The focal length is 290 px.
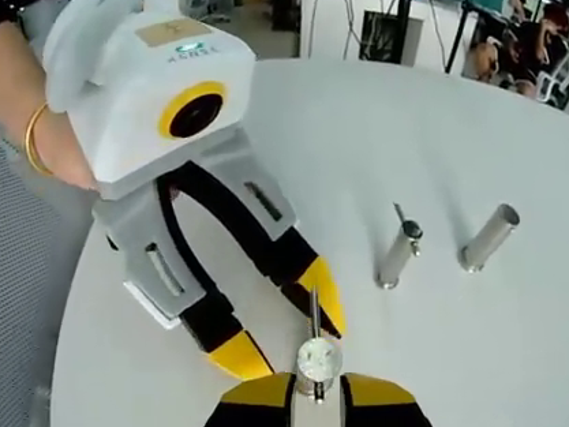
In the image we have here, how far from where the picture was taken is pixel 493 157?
0.967 feet

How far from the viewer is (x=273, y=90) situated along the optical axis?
0.385 metres

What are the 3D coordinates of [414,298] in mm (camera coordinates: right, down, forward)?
(93, 60, 188)

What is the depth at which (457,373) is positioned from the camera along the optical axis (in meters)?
0.148

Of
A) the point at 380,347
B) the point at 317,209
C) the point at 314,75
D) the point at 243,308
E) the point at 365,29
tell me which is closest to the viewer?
the point at 380,347

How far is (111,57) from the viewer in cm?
7.1

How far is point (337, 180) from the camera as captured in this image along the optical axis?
26.4cm

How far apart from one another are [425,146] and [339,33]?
1.732 meters

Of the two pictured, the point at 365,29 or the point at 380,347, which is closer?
the point at 380,347

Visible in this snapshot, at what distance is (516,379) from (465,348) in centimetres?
5.6

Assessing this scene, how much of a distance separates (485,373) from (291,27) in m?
3.752

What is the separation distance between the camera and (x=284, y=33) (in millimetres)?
2887

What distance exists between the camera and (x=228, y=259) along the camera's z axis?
215 millimetres

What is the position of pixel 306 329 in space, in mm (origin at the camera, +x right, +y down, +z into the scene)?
(14, 76, 179)

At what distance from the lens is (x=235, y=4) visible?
378.0 centimetres

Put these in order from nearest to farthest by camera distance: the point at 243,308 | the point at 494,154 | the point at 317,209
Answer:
the point at 243,308 → the point at 317,209 → the point at 494,154

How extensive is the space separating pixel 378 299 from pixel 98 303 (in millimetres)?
220

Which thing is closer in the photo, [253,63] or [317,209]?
[253,63]

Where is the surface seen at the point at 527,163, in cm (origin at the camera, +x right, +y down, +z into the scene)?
(33.2, -8.3, 29.3)

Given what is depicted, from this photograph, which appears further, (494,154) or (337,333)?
(494,154)

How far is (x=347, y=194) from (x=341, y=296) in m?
0.098

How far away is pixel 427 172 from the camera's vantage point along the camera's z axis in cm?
27.1

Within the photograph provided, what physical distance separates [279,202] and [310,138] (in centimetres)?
17.3
